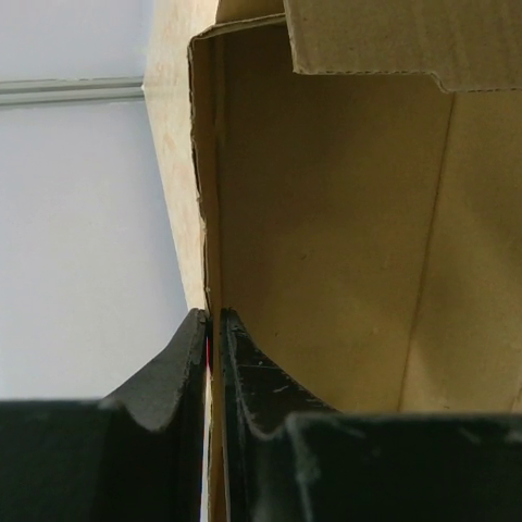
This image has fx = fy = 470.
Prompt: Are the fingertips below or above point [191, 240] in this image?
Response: Below

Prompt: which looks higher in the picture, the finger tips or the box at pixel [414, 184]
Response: The box at pixel [414, 184]

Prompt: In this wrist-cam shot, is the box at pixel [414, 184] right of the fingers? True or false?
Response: True

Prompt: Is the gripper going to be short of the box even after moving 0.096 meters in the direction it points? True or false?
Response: False

